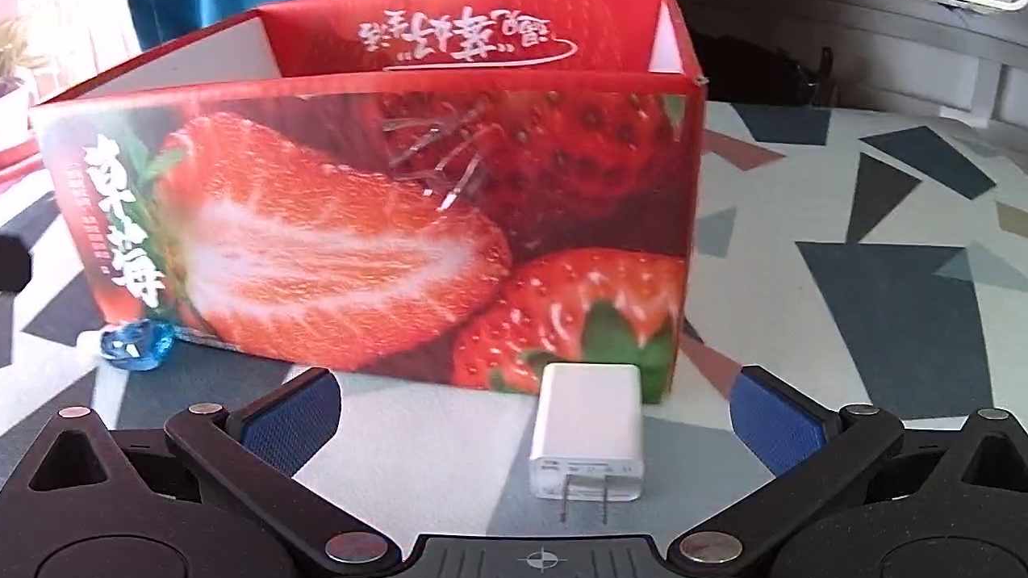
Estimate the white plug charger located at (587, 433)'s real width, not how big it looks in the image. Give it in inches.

1.4 inches

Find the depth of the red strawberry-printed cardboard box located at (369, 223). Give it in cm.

20.2 centimeters

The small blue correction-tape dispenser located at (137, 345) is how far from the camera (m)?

0.236 meters

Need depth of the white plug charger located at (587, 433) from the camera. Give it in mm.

187 millimeters

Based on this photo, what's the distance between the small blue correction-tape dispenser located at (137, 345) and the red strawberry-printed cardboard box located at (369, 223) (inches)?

5.7 inches

